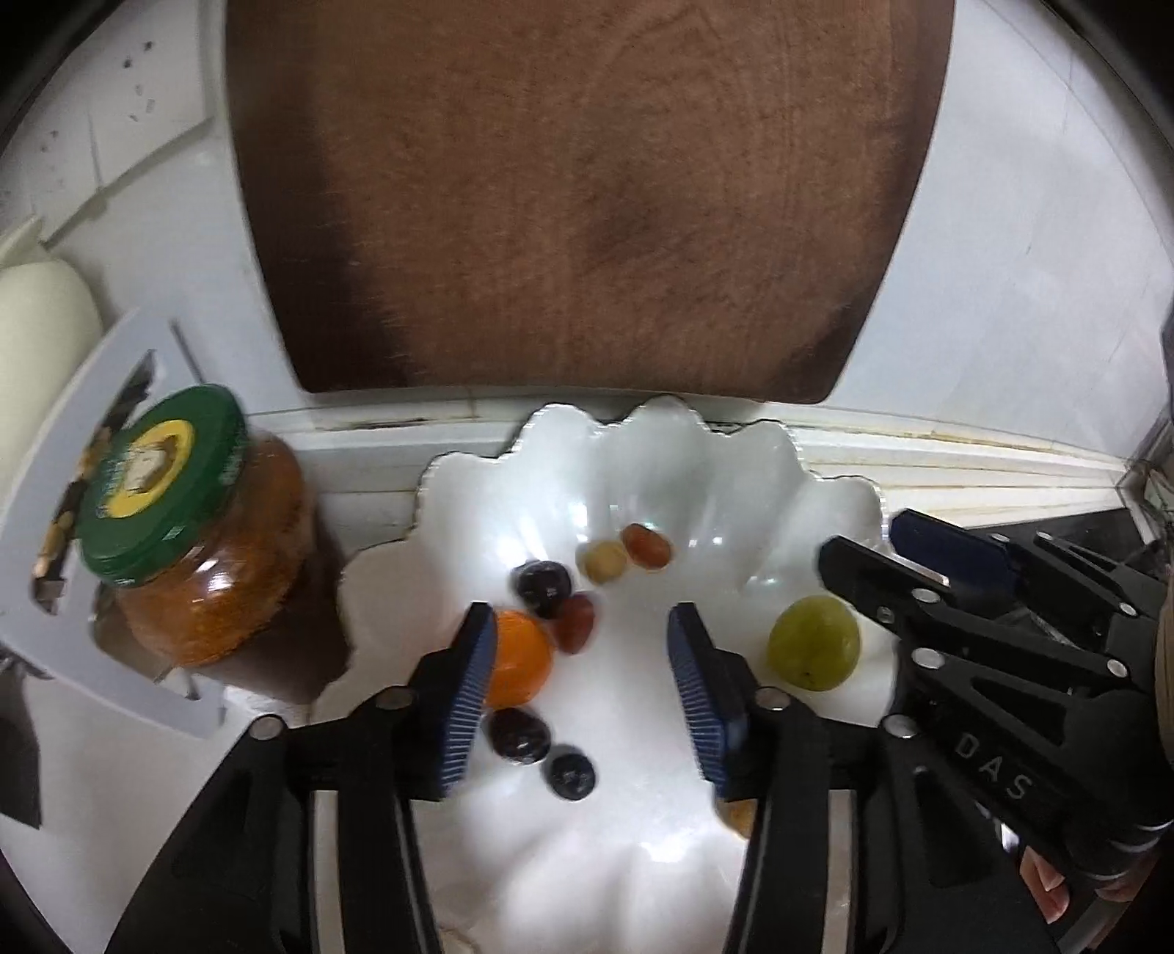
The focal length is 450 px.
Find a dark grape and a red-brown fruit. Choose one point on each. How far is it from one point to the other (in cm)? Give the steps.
Dark grape: at (544, 580), depth ≈ 21.3 cm
Red-brown fruit: at (648, 547), depth ≈ 23.9 cm
Gap across the image ≈ 5.5 cm
Depth gap = 23.9 − 21.3 = 2.6 cm
Straight-line distance = √(gap across the image² + depth gap²) = √(5.5² + 2.6²) = 6.1 cm
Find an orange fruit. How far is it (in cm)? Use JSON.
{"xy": [519, 655], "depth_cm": 17.9}
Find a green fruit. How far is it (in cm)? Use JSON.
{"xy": [813, 643], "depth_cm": 17.9}
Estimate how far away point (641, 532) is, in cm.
24.2
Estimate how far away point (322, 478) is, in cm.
25.9
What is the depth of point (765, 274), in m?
0.153
